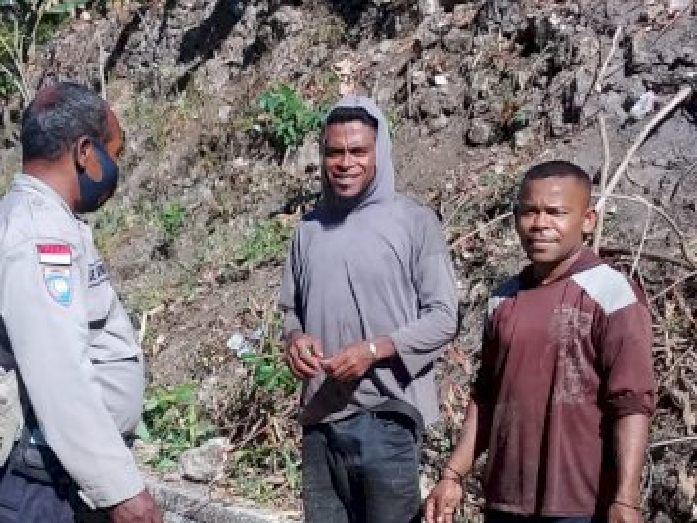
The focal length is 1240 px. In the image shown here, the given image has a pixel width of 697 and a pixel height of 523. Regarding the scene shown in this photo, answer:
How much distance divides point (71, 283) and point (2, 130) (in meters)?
12.5

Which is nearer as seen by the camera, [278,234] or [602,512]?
[602,512]

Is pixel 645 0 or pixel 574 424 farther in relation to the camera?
pixel 645 0

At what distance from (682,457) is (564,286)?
5.51ft

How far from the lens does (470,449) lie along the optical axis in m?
3.59

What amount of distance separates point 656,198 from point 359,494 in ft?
10.4

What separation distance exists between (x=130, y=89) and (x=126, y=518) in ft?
35.0

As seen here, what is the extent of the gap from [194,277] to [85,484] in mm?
5833

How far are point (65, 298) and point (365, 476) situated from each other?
1.18 m

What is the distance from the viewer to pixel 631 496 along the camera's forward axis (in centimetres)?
316

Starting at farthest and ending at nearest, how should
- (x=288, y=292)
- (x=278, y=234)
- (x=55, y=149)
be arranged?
(x=278, y=234), (x=288, y=292), (x=55, y=149)

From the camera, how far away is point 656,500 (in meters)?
4.74

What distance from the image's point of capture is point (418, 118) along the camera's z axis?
860 centimetres

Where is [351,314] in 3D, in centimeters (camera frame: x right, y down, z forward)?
(1, 16, 372)

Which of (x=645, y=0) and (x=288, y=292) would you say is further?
(x=645, y=0)

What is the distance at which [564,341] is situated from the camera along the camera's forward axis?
329cm

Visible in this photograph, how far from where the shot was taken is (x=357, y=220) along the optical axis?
3.76 m

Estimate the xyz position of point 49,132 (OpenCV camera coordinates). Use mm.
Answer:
(-765, -332, 3141)

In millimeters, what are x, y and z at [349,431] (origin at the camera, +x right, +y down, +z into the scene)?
(3, 510, 3689)

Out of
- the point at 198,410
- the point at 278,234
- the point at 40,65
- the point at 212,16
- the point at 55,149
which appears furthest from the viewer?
the point at 40,65

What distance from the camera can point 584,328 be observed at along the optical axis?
3.28 meters

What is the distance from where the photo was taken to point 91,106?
10.5 ft

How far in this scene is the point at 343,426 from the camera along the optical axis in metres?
3.70
